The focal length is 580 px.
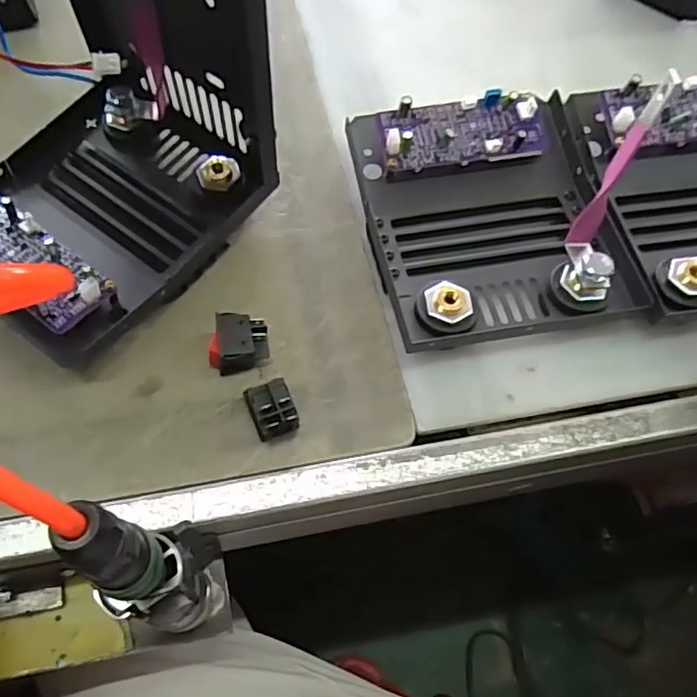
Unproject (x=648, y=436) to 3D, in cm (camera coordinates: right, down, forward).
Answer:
(17.6, 5.5, 36.3)

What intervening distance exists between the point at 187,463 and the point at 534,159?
0.321m

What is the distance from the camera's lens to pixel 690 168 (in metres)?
0.508

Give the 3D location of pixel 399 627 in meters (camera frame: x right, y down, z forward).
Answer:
(0.088, 0.494, 0.987)

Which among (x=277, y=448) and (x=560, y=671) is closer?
(x=277, y=448)

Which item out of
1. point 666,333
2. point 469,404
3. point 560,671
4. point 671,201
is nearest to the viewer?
point 469,404

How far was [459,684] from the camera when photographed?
960mm

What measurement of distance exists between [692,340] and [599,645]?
2.731 ft

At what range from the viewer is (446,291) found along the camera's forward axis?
363 mm

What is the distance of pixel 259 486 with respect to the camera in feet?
1.039

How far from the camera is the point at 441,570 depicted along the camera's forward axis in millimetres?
1023

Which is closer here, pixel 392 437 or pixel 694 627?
pixel 392 437

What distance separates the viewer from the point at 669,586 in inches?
41.76

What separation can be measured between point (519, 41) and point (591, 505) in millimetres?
783

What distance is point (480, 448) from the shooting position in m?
0.343

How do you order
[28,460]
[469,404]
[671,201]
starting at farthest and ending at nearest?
[671,201] → [469,404] → [28,460]

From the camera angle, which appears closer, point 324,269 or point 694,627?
point 324,269

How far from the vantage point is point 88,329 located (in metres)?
0.345

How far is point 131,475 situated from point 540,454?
0.237 m

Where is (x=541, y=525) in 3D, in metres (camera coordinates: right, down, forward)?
(0.341, 0.323, 1.054)

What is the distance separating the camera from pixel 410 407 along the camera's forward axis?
357 mm

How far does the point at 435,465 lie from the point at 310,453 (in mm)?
72

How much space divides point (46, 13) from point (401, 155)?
33.1 centimetres
